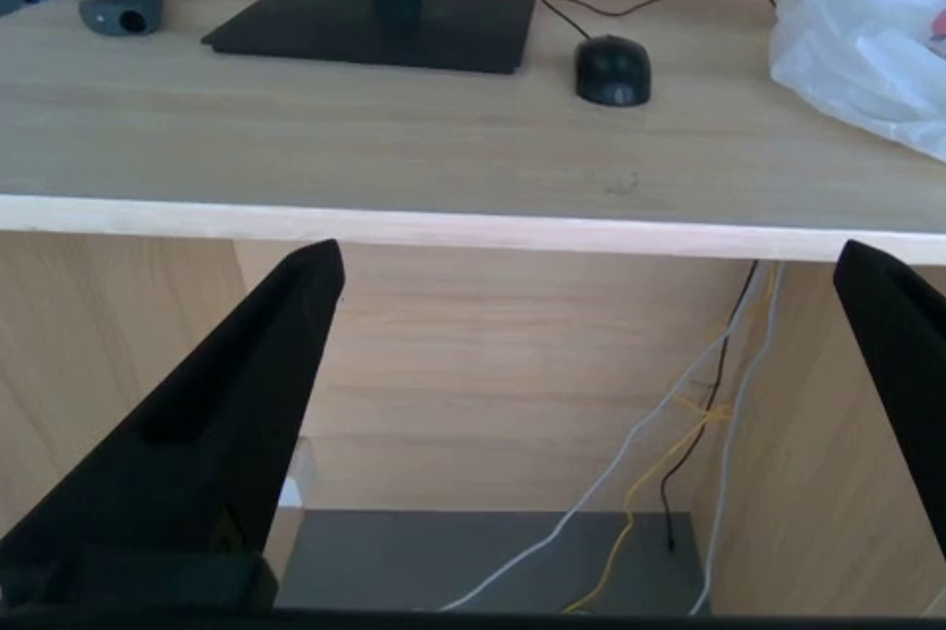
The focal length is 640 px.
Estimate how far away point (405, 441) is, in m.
1.125
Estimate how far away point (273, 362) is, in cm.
10.0
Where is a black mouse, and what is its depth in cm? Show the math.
Location: (611, 58)
Endpoints: (575, 71), (650, 71)
Size in pixels = 650 − 575 = 75 px
Actual size ≈ 5.1 cm
Distance from the camera = focal length × actual size / size in pixels = 640 × 5.1 / 75 = 43.5 cm
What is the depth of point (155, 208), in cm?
28.7
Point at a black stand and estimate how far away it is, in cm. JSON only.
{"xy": [386, 20], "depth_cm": 51.4}
